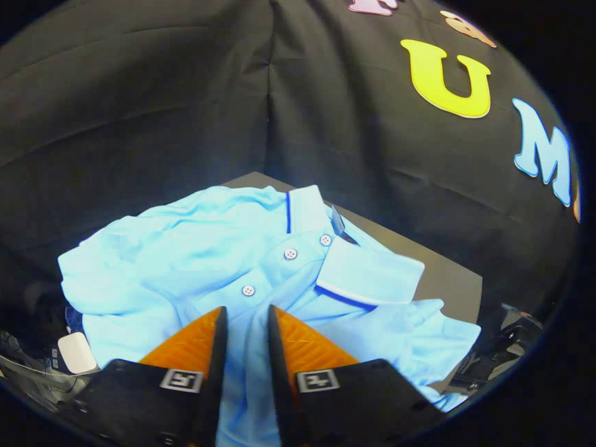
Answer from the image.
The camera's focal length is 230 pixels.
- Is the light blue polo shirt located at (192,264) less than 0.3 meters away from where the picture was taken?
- Yes
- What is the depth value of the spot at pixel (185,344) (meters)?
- About 0.084 meters
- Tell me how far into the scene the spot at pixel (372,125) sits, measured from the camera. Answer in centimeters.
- About 64.7 centimeters
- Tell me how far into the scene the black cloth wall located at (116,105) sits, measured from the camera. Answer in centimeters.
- About 35.8 centimeters
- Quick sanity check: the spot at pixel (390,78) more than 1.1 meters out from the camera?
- No
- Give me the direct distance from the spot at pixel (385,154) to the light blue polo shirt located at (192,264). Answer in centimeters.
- About 69.9 centimeters
